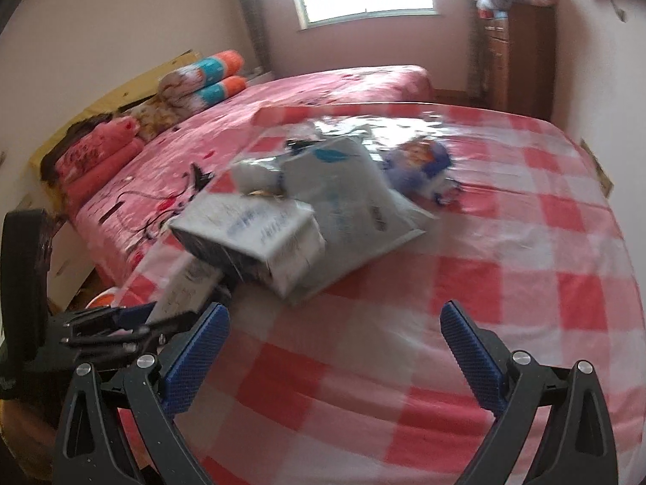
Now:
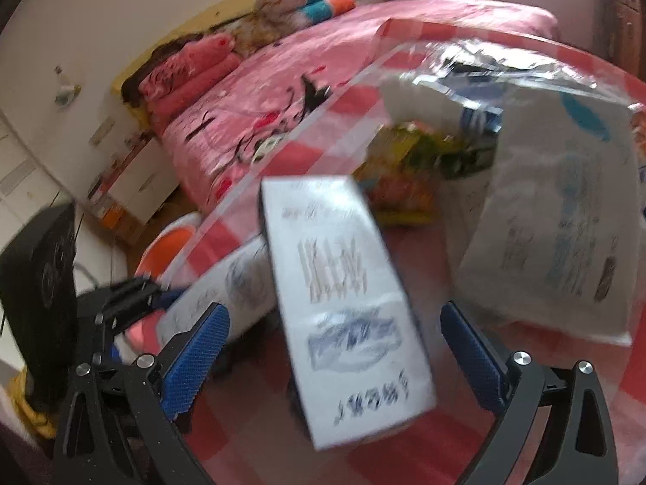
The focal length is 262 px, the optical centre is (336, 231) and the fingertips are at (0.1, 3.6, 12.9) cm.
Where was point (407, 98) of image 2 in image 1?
[247, 175]
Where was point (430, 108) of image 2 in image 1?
[260, 179]
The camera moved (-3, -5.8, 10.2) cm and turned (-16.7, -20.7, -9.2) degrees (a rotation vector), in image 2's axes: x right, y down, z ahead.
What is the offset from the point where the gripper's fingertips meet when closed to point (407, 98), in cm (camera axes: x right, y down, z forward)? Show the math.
In image 1: (247, 175)
Lens distortion: too large to triangulate
Depth by eye ≈ 15.3 cm
Right of the camera ≈ 4.7 cm
Down from the camera ≈ -8.8 cm
From the fingertips = (right, down, depth) - fingertips = (4.7, -8.8, 15.3) - (0.1, 3.6, 12.9) = (4.6, -12.4, 2.4) cm
Between the fingers? no
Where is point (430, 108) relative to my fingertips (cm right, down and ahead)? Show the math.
In image 1: (260, 179)
Lens distortion: too large to triangulate
Depth by eye ≈ 14.6 cm
Right of the camera ≈ 5.9 cm
Down from the camera ≈ -7.8 cm
From the fingertips = (right, down, depth) - fingertips = (5.9, -7.8, 14.6) - (0.1, 3.6, 12.9) = (5.8, -11.4, 1.7) cm
Between the fingers? no
